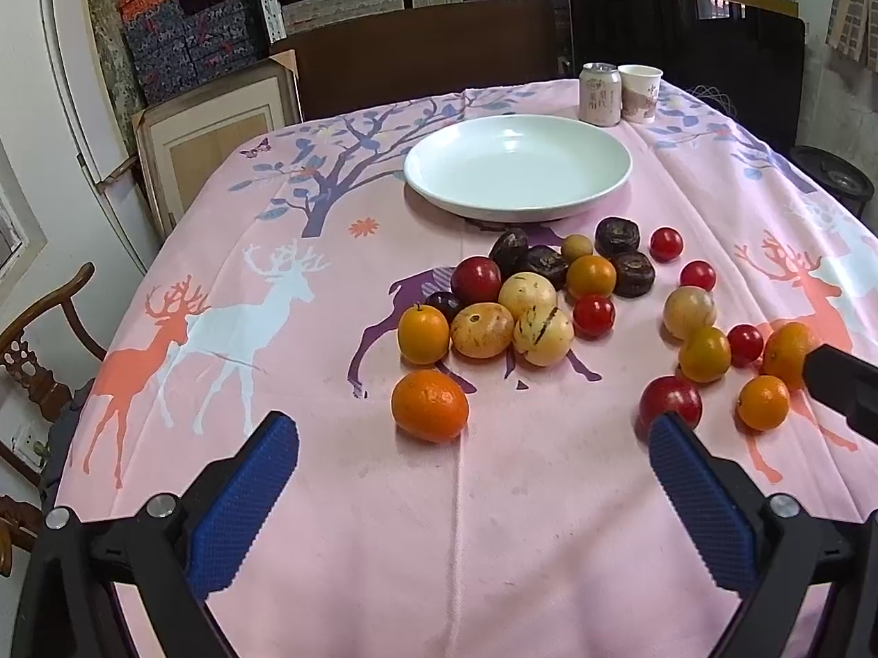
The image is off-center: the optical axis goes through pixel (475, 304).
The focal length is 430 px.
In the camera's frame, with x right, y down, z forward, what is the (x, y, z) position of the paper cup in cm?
24.8, -32.5, 54.4
